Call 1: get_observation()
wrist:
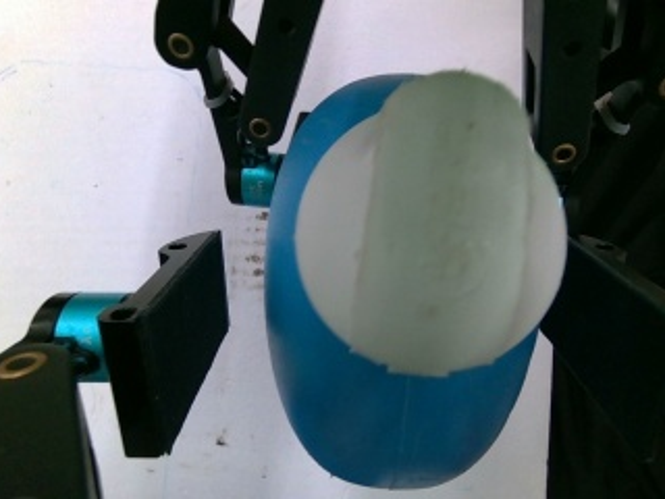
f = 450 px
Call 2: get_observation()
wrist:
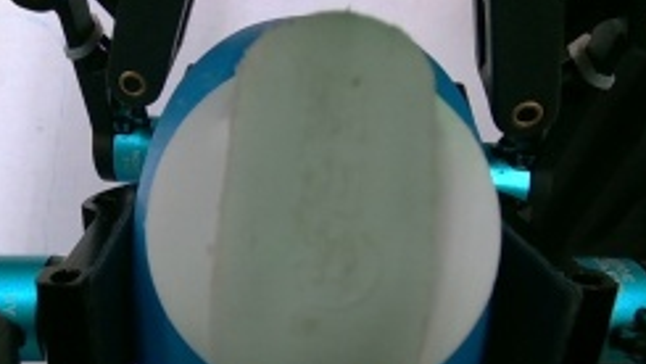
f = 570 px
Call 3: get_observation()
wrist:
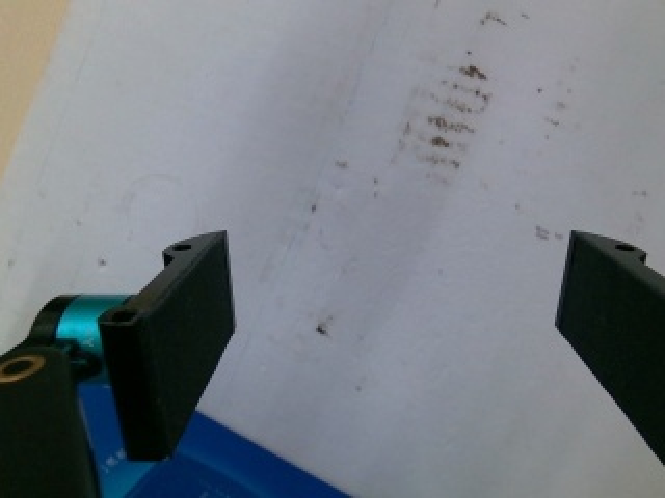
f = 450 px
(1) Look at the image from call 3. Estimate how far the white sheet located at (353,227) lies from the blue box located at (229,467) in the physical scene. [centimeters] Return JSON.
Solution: {"value_cm": 16.2}
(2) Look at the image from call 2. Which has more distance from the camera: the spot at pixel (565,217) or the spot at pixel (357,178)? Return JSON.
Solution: {"value": "spot at pixel (565,217)"}
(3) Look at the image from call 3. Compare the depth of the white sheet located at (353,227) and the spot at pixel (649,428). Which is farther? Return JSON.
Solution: {"value": "white sheet located at (353,227)"}
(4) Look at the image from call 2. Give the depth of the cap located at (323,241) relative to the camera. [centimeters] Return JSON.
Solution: {"value_cm": 6.6}
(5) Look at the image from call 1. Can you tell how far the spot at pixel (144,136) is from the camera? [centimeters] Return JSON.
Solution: {"value_cm": 37.6}
